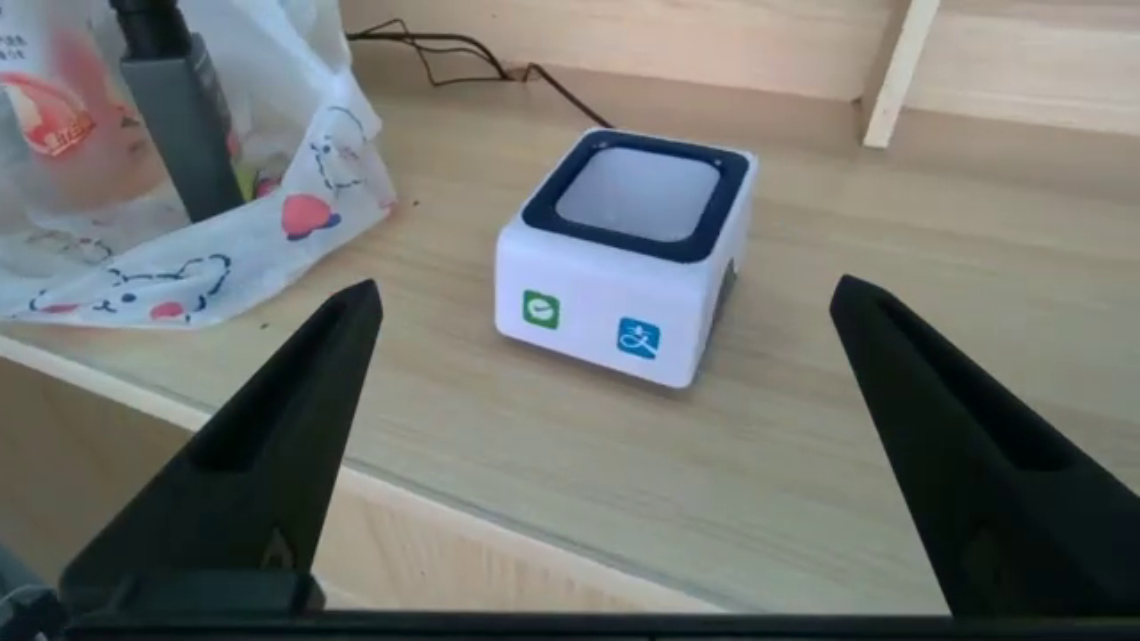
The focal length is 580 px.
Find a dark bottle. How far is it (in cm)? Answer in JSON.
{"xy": [168, 68], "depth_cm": 32.2}
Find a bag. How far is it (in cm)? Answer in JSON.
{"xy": [196, 273], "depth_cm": 30.1}
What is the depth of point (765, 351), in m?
0.28
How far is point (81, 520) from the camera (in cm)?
102.6
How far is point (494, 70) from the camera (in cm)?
60.9
